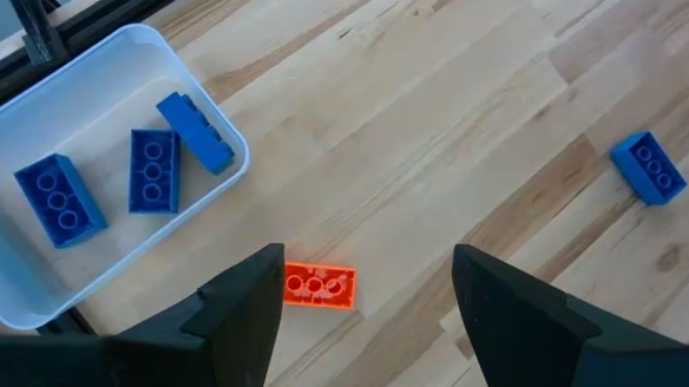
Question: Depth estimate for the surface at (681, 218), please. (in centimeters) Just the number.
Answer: 38.1

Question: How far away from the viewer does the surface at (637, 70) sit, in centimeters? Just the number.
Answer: 39.0

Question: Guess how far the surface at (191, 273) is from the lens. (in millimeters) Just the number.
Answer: 305

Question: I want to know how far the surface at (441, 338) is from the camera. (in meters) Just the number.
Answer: 0.333

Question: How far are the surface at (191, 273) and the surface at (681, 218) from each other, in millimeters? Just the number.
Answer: 468

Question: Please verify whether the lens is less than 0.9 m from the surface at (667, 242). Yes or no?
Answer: Yes.

